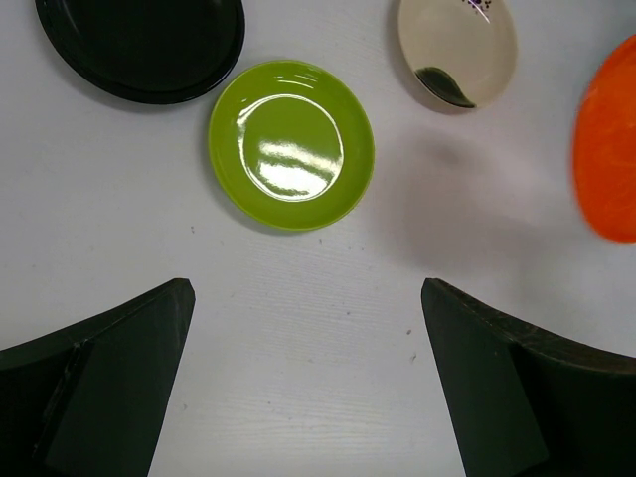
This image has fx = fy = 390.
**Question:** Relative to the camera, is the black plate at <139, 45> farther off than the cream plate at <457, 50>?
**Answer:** No

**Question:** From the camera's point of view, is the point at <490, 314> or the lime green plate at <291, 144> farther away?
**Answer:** lime green plate at <291, 144>

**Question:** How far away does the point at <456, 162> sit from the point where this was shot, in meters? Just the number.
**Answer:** 0.416

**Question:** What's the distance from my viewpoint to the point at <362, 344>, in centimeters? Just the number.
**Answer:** 37.5

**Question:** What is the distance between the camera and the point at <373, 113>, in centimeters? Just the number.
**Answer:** 38.3

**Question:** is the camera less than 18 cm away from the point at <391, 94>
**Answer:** No

